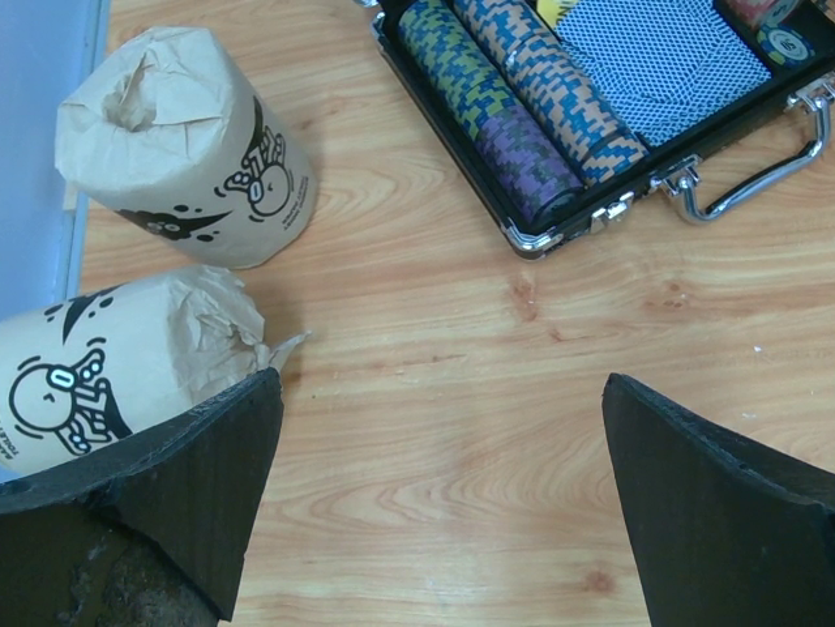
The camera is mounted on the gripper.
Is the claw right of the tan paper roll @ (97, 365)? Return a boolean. True
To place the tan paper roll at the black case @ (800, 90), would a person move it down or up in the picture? Up
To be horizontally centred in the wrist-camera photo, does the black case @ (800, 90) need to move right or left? Left
